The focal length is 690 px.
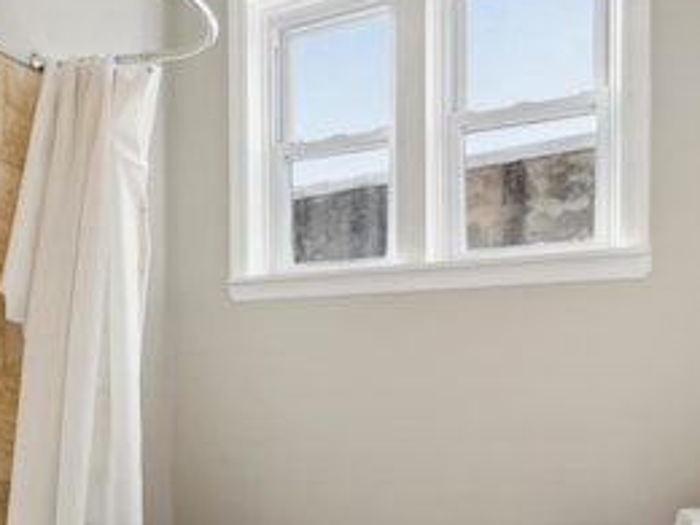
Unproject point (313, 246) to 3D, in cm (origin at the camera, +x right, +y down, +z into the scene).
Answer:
(-14, -4, 245)

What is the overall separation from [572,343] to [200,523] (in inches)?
54.6

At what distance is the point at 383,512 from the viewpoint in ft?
6.84

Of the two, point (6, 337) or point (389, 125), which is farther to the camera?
point (389, 125)

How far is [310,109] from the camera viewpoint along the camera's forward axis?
8.42 feet

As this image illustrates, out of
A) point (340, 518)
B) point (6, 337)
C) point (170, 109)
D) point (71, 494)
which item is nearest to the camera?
point (71, 494)

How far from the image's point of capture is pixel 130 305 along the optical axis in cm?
169

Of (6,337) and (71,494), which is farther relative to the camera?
(6,337)

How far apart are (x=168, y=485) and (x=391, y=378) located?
0.95 meters

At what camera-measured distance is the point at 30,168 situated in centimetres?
175

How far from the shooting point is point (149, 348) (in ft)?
7.80

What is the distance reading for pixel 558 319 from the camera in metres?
2.01

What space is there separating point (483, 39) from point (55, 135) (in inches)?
53.4

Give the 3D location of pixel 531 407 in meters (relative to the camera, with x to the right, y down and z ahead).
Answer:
(0.50, 0.43, 1.99)

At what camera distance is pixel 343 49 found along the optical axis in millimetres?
2562

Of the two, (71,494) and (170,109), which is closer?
(71,494)

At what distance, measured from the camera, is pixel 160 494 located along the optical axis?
2.35 m

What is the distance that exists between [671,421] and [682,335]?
226mm

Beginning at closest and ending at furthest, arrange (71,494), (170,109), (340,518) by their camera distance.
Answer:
(71,494), (340,518), (170,109)

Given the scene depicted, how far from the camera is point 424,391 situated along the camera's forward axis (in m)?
2.10

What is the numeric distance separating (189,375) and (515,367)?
114cm

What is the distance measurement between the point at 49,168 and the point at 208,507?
4.20ft

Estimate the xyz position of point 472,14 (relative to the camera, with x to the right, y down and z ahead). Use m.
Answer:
(0.36, -0.76, 2.39)
